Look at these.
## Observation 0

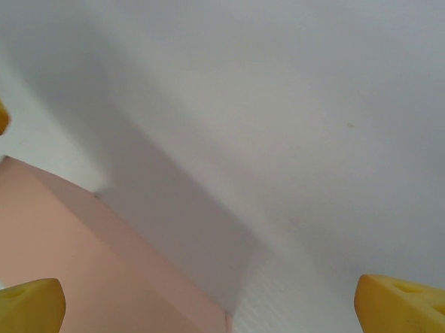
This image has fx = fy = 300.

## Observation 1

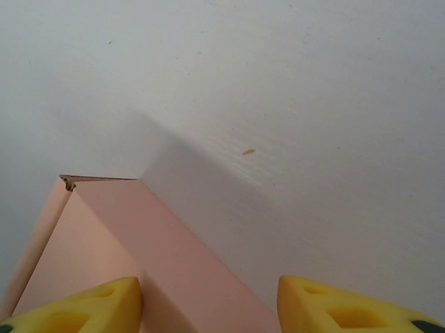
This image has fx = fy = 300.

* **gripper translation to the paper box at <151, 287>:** 0.017 m left; 0.006 m up; 0.004 m back
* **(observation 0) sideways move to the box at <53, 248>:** 0.076 m left
